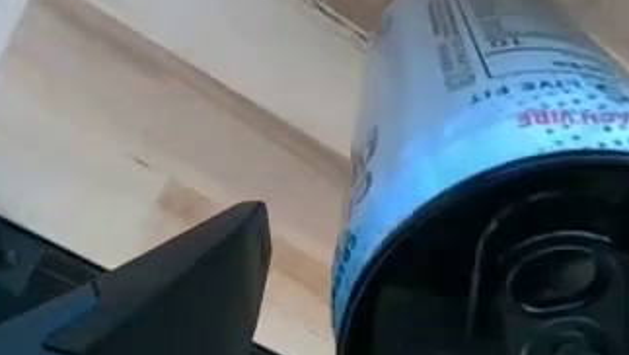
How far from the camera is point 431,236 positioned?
7.8 centimetres

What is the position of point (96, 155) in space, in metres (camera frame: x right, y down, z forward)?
(-0.078, -0.009, 0.247)

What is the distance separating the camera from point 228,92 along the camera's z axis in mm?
230

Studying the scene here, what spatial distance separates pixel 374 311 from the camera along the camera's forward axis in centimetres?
8.0

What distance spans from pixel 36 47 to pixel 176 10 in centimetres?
5.1

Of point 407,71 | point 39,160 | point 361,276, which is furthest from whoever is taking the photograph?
point 39,160

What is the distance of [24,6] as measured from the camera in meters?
0.22

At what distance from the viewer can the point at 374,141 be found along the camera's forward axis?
9.0cm

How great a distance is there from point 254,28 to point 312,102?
3.3 centimetres

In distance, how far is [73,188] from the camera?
0.837 ft

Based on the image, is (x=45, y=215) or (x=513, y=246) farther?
(x=45, y=215)

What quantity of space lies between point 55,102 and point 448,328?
0.639 ft

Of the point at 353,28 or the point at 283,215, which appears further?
the point at 283,215

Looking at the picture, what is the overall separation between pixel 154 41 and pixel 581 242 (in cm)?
18.0

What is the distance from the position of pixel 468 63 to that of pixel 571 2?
0.14 metres

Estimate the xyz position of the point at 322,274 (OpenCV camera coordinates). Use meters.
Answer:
(0.004, 0.038, 0.262)

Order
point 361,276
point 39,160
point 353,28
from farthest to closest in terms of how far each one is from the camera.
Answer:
point 39,160, point 353,28, point 361,276

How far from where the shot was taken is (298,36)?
21.7 cm

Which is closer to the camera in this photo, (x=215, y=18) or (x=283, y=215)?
(x=215, y=18)

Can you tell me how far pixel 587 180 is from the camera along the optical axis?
7.2 centimetres

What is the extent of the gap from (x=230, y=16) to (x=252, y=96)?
2.9 centimetres

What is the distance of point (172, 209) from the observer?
255 millimetres

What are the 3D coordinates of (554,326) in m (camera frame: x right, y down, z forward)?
(0.031, 0.019, 0.080)
